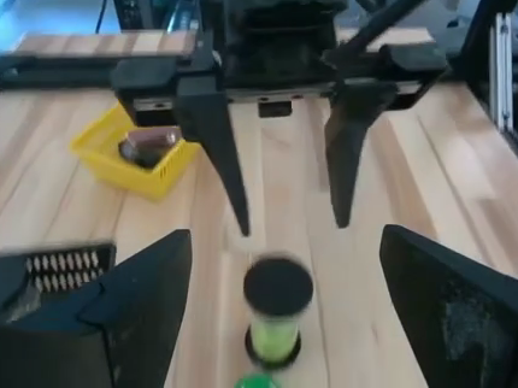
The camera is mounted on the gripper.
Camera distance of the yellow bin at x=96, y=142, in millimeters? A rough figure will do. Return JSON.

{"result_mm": 448}

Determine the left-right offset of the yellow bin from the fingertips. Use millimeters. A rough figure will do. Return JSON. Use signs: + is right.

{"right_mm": -194}

